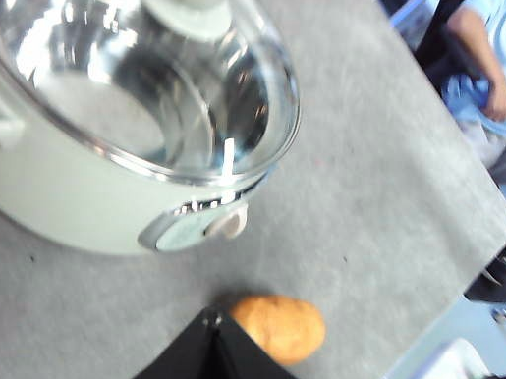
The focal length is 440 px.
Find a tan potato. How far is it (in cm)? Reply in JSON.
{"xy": [287, 325], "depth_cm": 38.3}
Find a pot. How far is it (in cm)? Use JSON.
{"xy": [121, 123], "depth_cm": 41.6}
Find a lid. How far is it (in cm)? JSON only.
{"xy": [176, 84], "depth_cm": 43.0}
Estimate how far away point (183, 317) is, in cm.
38.2
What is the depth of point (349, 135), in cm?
64.5
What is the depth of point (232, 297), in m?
0.418
